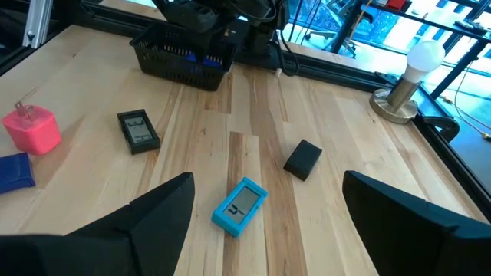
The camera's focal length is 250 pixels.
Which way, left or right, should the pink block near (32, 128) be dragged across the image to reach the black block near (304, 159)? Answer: right
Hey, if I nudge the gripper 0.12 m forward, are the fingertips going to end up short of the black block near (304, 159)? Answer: yes
